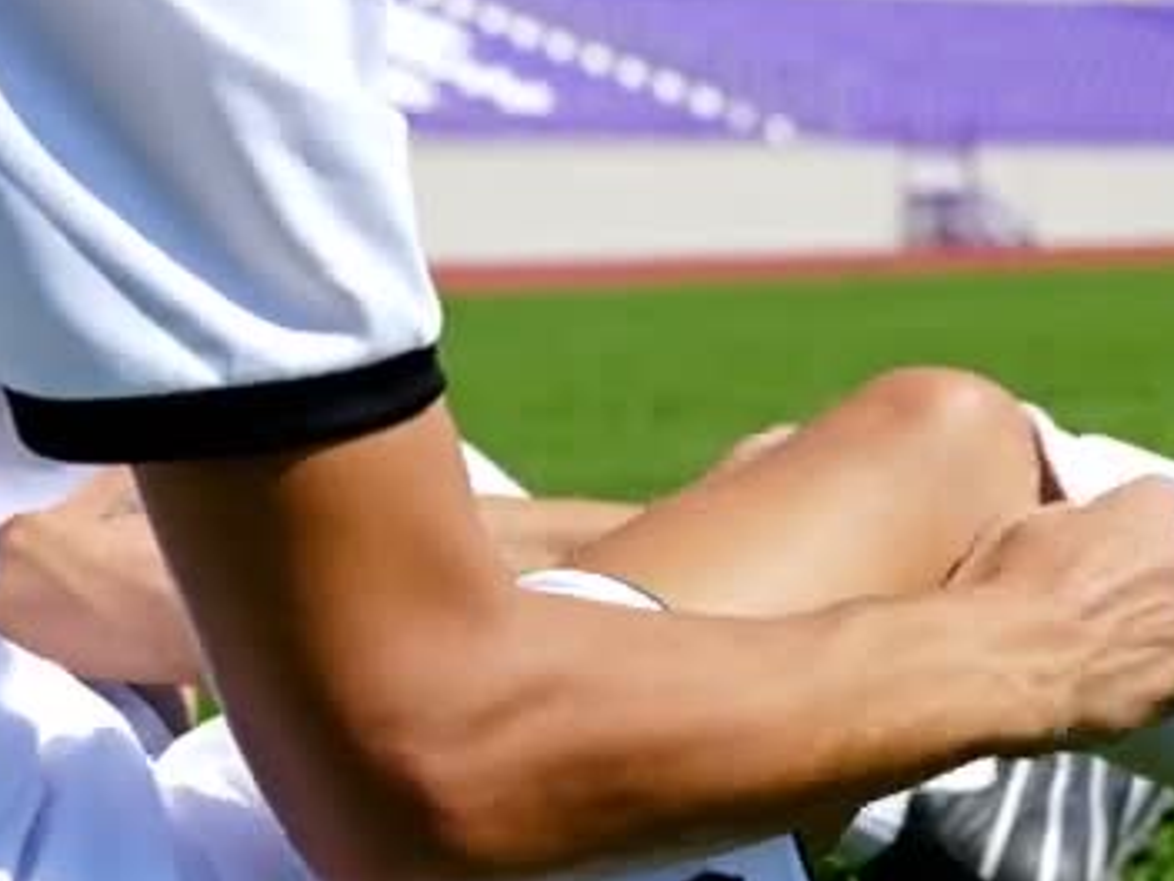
How far off is the black and white cleat at 1045,832 from whoever took this picture? Spell it out.
=> two hundred fifty-four centimetres
